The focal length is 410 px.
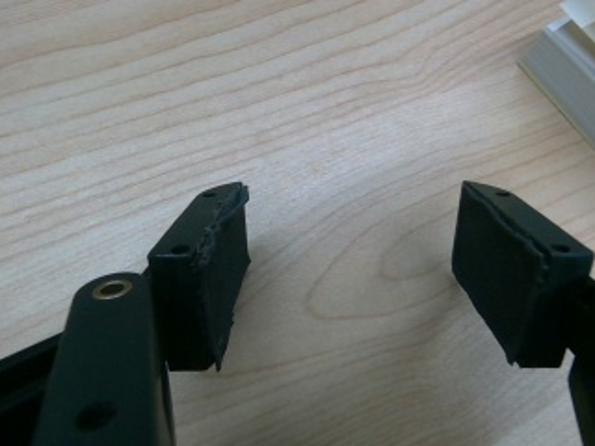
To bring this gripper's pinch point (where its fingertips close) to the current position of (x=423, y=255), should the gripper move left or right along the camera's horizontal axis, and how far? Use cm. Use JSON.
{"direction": "right", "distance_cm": 2.2}

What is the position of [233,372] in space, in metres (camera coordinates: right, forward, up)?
(-0.015, 0.097, -0.036)

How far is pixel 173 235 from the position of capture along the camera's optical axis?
0.074 m

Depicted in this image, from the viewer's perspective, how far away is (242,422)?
9.3cm

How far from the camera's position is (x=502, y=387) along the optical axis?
95 mm

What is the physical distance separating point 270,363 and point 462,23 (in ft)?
0.447

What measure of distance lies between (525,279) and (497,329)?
0.049 feet

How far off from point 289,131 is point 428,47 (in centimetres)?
6.2

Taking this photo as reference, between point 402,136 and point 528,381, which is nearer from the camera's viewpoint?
point 528,381

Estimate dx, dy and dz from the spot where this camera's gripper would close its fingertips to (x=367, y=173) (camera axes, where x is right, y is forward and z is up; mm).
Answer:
(9, 12, 10)

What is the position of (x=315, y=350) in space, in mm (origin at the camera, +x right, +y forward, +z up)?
(4, 99, -31)

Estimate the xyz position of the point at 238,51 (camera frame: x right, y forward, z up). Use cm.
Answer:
(-2.0, 13.9, 5.9)

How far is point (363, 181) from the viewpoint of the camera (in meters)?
0.118

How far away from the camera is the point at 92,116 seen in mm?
127

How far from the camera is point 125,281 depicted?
69 millimetres

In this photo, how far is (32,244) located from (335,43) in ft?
0.366

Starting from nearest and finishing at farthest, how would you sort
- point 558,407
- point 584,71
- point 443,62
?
point 558,407 → point 584,71 → point 443,62

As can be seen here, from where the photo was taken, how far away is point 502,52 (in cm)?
14.0

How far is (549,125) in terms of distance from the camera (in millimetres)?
127

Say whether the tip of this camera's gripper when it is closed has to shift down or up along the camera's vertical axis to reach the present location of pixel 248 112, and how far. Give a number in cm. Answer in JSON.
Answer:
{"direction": "up", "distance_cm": 3.0}

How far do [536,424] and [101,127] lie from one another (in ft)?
0.469

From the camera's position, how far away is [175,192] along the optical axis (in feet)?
0.383

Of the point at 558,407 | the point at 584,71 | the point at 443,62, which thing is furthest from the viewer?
the point at 443,62

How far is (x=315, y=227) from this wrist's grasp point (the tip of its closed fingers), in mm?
11

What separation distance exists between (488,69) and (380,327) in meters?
0.099

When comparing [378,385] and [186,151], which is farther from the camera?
[186,151]

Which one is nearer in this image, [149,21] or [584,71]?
[584,71]
